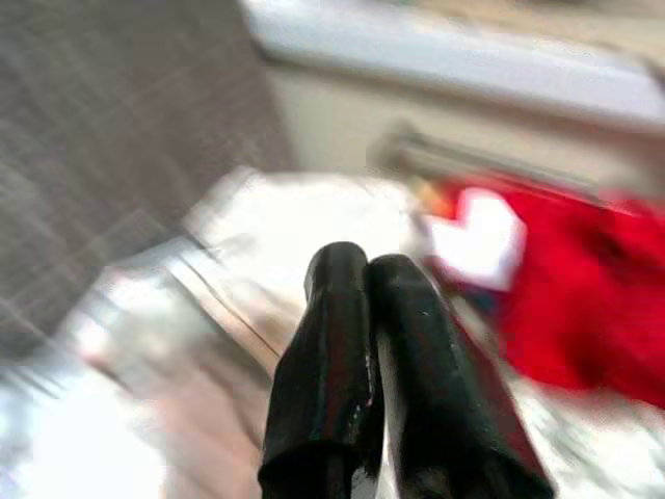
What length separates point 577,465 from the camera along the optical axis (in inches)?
7.56

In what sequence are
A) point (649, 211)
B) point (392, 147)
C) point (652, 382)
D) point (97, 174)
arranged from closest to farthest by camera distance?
point (652, 382)
point (649, 211)
point (97, 174)
point (392, 147)

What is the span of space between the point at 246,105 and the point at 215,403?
0.276 m

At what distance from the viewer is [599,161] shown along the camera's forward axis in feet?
0.989

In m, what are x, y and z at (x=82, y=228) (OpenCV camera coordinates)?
(-0.179, -0.012, 0.298)

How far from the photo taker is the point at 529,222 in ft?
0.755

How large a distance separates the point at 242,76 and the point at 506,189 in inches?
10.10

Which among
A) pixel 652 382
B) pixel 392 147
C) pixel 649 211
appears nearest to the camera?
pixel 652 382

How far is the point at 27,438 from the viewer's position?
0.197 metres

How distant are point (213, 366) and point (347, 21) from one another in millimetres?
327

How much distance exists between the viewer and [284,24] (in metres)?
0.387

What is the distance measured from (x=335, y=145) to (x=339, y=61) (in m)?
0.081

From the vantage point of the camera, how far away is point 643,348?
6.43 inches

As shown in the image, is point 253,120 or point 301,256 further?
point 253,120

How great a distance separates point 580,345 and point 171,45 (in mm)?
344

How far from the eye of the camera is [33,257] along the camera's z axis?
0.903 feet

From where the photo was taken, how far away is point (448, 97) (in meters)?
0.339

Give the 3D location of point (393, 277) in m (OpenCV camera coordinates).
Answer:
(0.012, 0.006, 0.081)

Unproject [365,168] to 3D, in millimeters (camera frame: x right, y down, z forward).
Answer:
(32, -76, 420)

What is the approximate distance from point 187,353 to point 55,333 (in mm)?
118

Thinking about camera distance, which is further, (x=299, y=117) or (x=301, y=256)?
(x=299, y=117)

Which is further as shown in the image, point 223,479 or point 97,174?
point 97,174

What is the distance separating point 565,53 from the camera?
30.2cm
